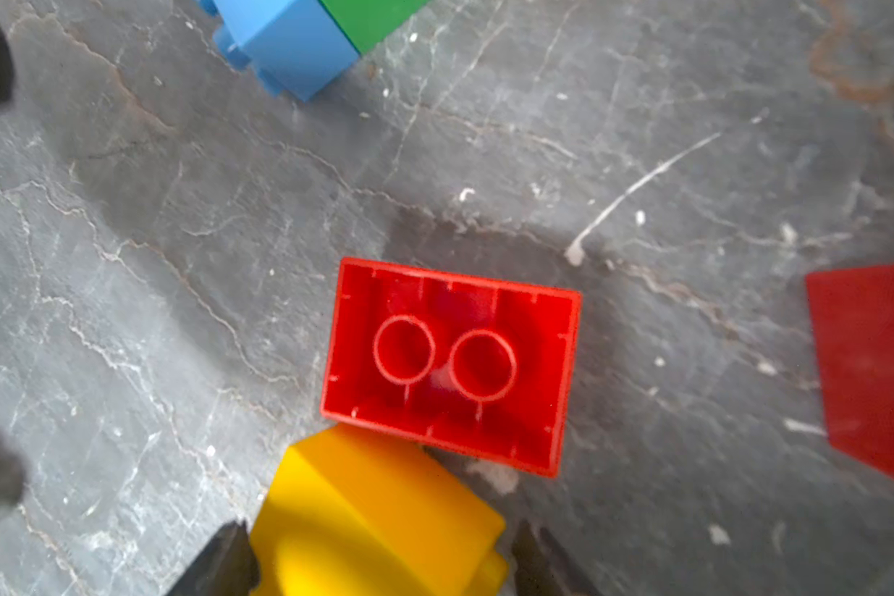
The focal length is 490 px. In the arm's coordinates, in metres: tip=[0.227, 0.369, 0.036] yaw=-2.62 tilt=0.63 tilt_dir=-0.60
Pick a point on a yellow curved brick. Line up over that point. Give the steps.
Yellow curved brick: pixel (366, 497)
Where the gripper would land: (392, 546)
Offset right in the image ≈ -0.004 m
Offset up in the image ≈ 0.009 m
Image right, in the arm's axes = (cos(yaw), sin(yaw)) = (cos(-2.62), sin(-2.62)) = (-0.867, -0.498)
Image up, in the arm's axes = (-sin(yaw), cos(yaw)) = (0.498, -0.867)
Move = offset right × image right + offset up × image up = -0.004 × (-0.867, -0.498) + 0.009 × (0.498, -0.867) = (0.008, -0.006) m
New position = tip + move = (0.227, 0.369) + (0.008, -0.006) = (0.235, 0.363) m
Distance to move = √(0.008² + (-0.006)²) = 0.010 m
Lined up already (within 0.02 m)? 0.010 < 0.02, so yes
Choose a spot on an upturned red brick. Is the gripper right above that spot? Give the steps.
Upturned red brick: pixel (449, 359)
Where the gripper would land: (392, 546)
Offset right in the image ≈ 0.011 m
Offset up in the image ≈ 0.034 m
Image right, in the arm's axes = (cos(yaw), sin(yaw)) = (cos(-2.62), sin(-2.62)) = (-0.867, -0.498)
Image up, in the arm's axes = (-sin(yaw), cos(yaw)) = (0.498, -0.867)
Move = offset right × image right + offset up × image up = 0.011 × (-0.867, -0.498) + 0.034 × (0.498, -0.867) = (0.007, -0.035) m
New position = tip + move = (0.227, 0.369) + (0.007, -0.035) = (0.234, 0.334) m
Distance to move = √(0.007² + (-0.035)²) = 0.036 m
Lined up (within 0.02 m)? 0.036 ≥ 0.02, so no
